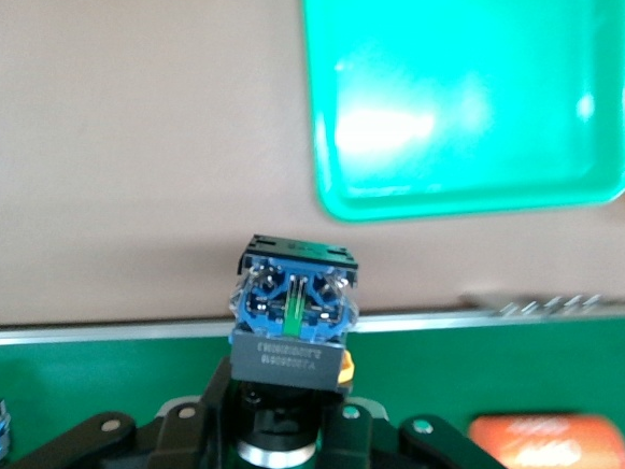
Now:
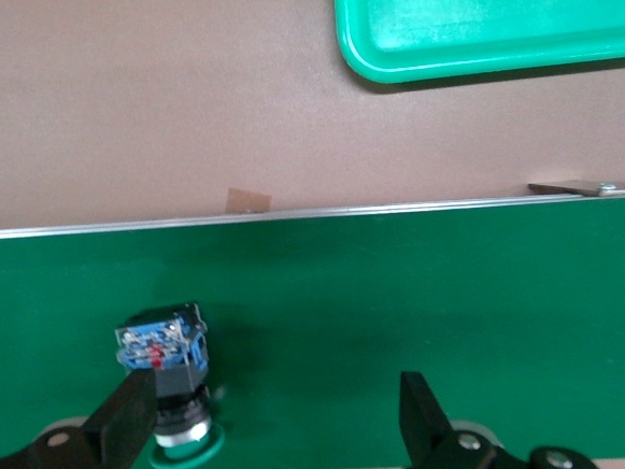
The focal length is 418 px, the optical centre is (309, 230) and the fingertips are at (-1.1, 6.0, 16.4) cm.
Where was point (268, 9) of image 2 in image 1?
[262, 162]
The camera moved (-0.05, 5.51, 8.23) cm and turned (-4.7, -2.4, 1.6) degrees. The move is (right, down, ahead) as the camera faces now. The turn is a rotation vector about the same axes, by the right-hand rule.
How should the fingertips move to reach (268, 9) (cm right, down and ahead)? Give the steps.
In image 1: (262, 162)
Lens distortion: small
Corrected for the turn = (262, 162) rotated by (4.7, 2.4, -1.6) degrees = (277, 128)
Disparity in y = 128 - 9 = 119 px
Pixels from centre = 128 - 230 = -102 px
Depth = (focal length * move down - pixels from centre * move ahead) / disparity = (418 * 5.51 - (-102) * 8.23) / 119 = (2303.18 - (-839.46)) / 119 = 3142.64 / 119 = 26.4 cm
Right of the camera ~ -2.6 cm
Down from the camera ~ -14.2 cm
From the fingertips = (right, down, depth) - fingertips = (-2.6, -14.2, 26.4) - (-1.1, 6.0, 16.4) = (-1.5, -20.2, 10.0) cm
Would the fingertips close on that exact spot? no
